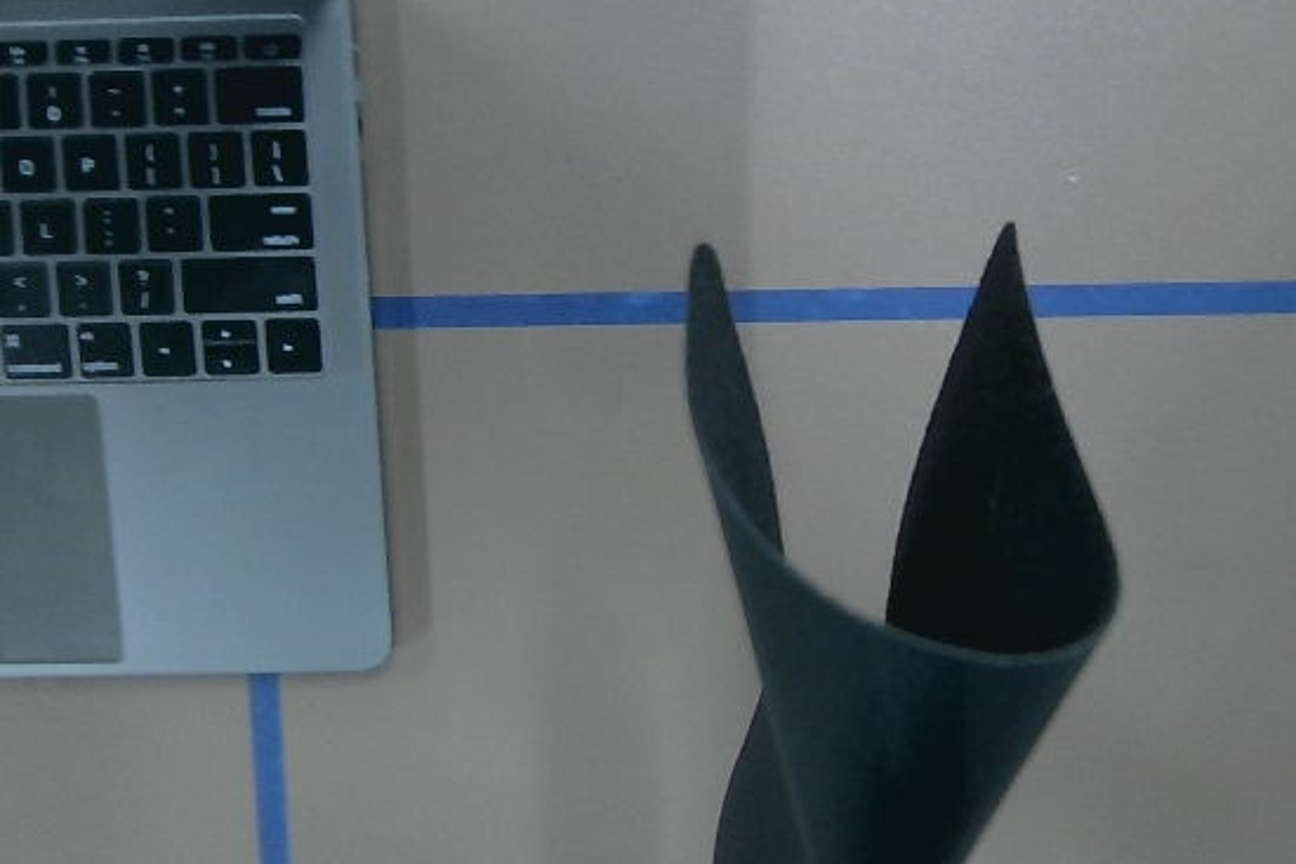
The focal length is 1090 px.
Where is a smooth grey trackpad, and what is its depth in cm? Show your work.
Location: (60, 613)
Opposite edges: (61, 396), (61, 662)
Size in pixels = 662 - 396 = 266 px
Actual size ≈ 8.6 cm
Distance from the camera = focal length · actual size / size in pixels = 1090 · 8.6 / 266 = 35.2 cm
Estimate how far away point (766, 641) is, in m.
0.127
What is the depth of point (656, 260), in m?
0.333
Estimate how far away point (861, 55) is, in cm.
32.6
